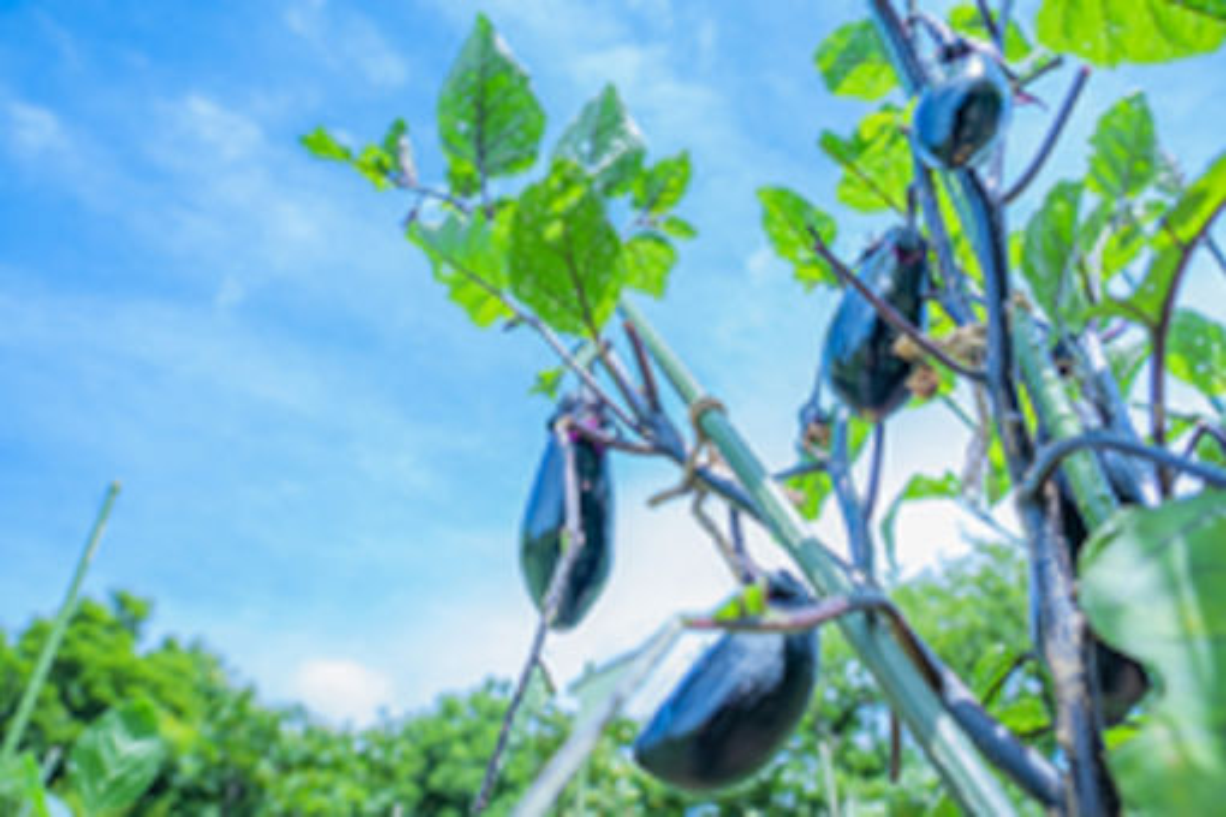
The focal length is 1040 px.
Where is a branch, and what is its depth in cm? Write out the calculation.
Pixel: (890, 311)
Endpoints: (811, 234), (982, 378)
Size in pixels = sqrt((982 - 811)^2 + (378 - 234)^2) = 224 px
Actual size ≈ 11.7 cm
Depth = focal length * actual size / size in pixels = 1040 * 11.7 / 224 = 54.3 cm
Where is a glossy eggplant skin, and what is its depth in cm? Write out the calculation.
Pixel: (731, 707)
Endpoints: (662, 779), (808, 597)
Size in pixels = sqrt((808 - 662)^2 + (779 - 597)^2) = 233 px
Actual size ≈ 13.2 cm
Depth = focal length * actual size / size in pixels = 1040 * 13.2 / 233 = 58.9 cm
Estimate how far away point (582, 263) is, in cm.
63.7
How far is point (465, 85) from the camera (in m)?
0.834
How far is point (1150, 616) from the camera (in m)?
0.308
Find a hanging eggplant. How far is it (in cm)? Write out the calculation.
Pixel: (556, 520)
Endpoints: (561, 628), (575, 404)
Size in pixels = sqrt((575 - 561)^2 + (628 - 404)^2) = 224 px
Actual size ≈ 15.4 cm
Depth = focal length * actual size / size in pixels = 1040 * 15.4 / 224 = 71.5 cm
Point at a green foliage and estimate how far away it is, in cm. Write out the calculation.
Pixel: (486, 111)
Endpoints: (472, 193), (486, 18)
Size in pixels = sqrt((486 - 472)^2 + (193 - 18)^2) = 176 px
Actual size ≈ 14.4 cm
Depth = focal length * actual size / size in pixels = 1040 * 14.4 / 176 = 85.1 cm
